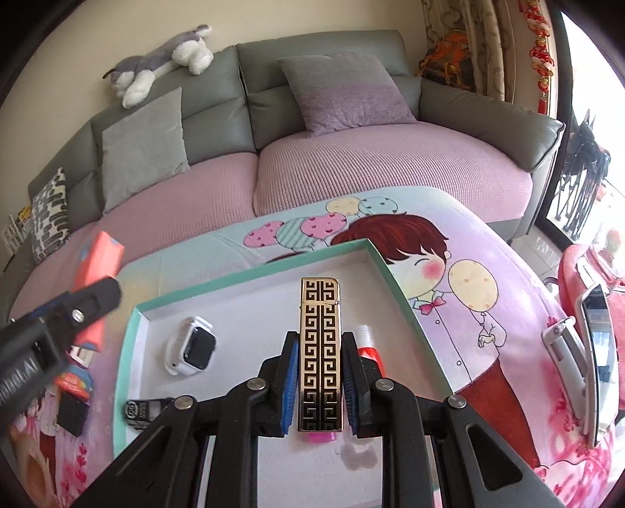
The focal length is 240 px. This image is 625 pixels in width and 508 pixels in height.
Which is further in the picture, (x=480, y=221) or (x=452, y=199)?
(x=452, y=199)

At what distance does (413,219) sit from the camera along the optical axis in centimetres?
29.9

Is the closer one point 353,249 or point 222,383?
point 222,383

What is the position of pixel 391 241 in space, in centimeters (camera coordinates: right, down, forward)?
(8.9, -4.2, 27.6)

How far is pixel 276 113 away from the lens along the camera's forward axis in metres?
0.726

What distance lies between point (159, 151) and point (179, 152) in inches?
3.01

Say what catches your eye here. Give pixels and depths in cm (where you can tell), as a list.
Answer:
- white smartwatch (191, 346): 18.7 cm
- black car key (145, 410): 14.8 cm
- tray (250, 274): 24.4 cm
- pink tube (322, 436)
- phone (598, 352)
- black charger (72, 412)

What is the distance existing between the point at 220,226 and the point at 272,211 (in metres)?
0.103

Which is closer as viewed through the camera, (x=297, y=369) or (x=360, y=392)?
(x=360, y=392)

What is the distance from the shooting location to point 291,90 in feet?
2.292

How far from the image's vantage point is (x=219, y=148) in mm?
751

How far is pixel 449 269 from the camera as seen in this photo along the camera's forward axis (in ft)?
0.757

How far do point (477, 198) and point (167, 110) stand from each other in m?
1.029

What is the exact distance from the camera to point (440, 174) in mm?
437

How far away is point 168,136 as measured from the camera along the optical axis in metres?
0.616

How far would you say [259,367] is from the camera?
0.198m

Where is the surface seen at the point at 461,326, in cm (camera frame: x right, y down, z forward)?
(13.0, 4.5, 18.6)
